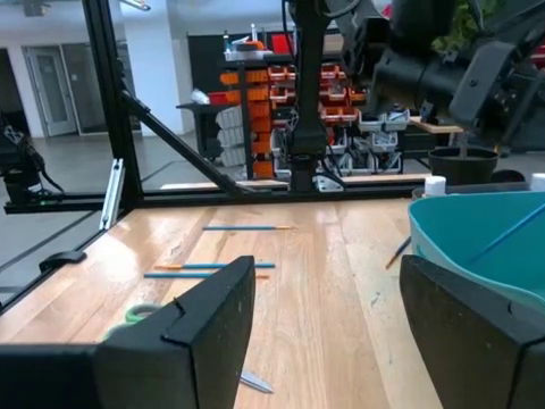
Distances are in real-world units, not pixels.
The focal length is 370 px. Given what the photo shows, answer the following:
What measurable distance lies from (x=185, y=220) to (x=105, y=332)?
312 mm

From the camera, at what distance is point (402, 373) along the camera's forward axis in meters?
0.308

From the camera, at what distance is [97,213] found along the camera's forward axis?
809mm

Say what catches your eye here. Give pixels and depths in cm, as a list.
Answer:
- thin brush [538, 213]: 34.4 cm

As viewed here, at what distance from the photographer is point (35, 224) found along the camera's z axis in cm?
308.2

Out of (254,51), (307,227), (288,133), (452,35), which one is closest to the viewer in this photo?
(452,35)

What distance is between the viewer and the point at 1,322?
1.389ft

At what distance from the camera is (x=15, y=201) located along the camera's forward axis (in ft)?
2.550

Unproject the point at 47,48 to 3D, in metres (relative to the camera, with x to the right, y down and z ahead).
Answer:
(-2.833, -1.967, 4.760)

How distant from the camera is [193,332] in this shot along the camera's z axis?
0.206 ft

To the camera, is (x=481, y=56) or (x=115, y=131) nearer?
(x=481, y=56)

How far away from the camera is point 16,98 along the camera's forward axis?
190.92 inches

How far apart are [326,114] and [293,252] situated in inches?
74.47

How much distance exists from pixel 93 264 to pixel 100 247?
0.060m

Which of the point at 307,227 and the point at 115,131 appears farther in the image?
the point at 115,131

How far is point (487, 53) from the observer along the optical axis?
22.8 cm

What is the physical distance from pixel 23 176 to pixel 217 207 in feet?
1.317

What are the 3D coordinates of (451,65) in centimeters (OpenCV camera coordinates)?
(15.1, -11.8, 30.3)
